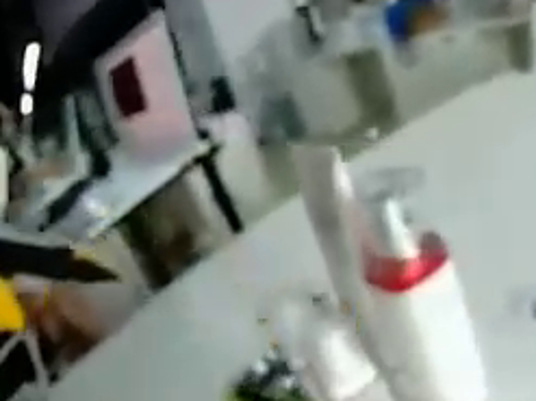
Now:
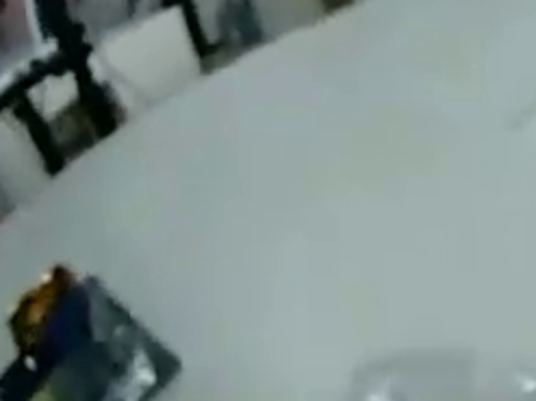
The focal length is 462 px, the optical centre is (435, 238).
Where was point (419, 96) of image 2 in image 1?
[505, 180]
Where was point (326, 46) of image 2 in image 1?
[422, 149]
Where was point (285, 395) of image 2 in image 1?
[487, 310]
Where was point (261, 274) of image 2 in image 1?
hidden
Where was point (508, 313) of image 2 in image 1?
out of view
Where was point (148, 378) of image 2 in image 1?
hidden
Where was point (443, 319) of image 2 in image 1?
out of view
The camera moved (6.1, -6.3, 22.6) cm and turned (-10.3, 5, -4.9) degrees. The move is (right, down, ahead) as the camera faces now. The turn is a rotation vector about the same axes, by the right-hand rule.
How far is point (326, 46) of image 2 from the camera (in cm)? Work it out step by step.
Match in image 1: (422, 149)
Lens distortion: too large to triangulate
Depth by eye ≈ 50.2 cm
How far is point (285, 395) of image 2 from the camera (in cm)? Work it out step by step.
Match in image 1: (487, 310)
Lens distortion: too large to triangulate
Depth by eye ≈ 15.2 cm
